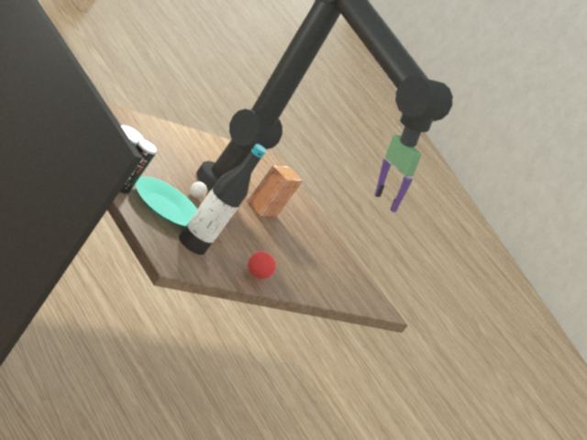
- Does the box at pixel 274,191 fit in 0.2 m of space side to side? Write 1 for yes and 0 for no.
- 1
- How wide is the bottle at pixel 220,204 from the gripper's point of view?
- Roughly 0.07 m.
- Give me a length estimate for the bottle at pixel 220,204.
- About 0.31 m, I think.
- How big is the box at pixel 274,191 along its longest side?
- Maybe 0.15 m.
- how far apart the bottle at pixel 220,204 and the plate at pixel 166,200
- Looks like 0.24 m.
